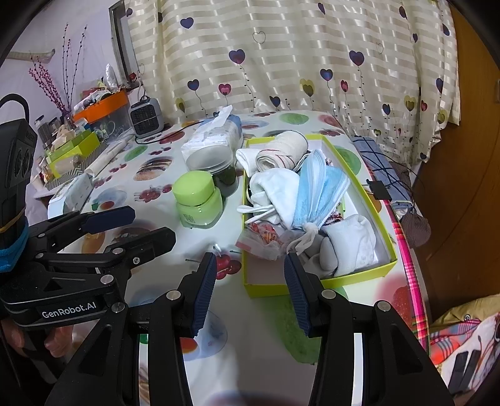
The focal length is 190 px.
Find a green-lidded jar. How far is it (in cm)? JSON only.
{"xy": [198, 205], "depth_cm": 22.2}
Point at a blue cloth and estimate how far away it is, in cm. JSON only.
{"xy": [402, 200], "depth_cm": 46.9}
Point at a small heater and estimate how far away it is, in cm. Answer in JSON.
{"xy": [146, 117], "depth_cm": 54.4}
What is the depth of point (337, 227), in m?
0.162
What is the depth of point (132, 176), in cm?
39.2
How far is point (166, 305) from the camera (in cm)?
6.9
